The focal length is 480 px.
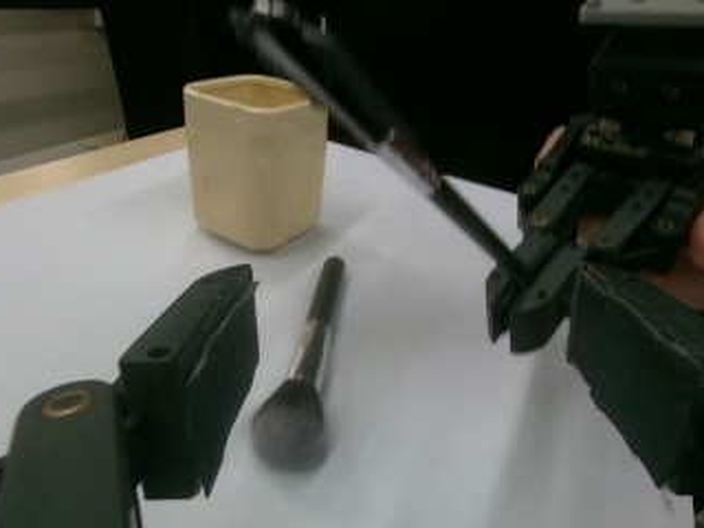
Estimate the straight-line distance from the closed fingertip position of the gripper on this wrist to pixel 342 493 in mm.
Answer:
134

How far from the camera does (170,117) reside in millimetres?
1388

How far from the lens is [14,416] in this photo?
0.737 ft

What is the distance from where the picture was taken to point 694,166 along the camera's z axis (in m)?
0.177

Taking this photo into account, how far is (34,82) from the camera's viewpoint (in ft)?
4.679

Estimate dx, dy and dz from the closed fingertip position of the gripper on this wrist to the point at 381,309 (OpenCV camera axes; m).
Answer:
(0.007, 0.023, 0.208)

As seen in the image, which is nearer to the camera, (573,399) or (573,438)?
(573,438)

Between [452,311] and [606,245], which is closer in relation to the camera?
[606,245]

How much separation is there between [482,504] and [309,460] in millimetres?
80

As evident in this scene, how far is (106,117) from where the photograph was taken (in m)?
1.654

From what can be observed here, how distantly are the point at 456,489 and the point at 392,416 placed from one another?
0.155ft

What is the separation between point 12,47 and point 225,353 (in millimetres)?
1682

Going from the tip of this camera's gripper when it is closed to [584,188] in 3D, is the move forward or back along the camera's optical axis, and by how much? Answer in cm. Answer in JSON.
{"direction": "forward", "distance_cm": 8.4}

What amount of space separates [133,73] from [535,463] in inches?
53.00

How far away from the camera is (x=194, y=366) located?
0.232ft

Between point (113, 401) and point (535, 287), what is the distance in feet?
0.428

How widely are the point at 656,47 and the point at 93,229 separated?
1.209 feet

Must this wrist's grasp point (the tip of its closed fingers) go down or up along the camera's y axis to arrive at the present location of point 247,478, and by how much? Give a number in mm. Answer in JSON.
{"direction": "down", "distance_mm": 86}

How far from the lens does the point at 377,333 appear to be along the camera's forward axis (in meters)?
0.301

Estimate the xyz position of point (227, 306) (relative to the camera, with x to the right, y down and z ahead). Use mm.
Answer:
(-22, 8, 85)

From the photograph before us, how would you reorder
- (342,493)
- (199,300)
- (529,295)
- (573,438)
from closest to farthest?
(199,300), (529,295), (342,493), (573,438)

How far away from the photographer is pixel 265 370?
0.867 ft

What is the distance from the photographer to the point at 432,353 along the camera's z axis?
0.290m

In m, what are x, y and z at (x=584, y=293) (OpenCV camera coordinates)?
(0.045, 0.006, 0.091)

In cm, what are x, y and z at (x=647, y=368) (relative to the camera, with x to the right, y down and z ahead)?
(4.7, 1.7, 7.4)

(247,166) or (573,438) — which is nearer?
(573,438)

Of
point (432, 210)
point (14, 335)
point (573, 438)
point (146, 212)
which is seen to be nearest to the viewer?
point (573, 438)
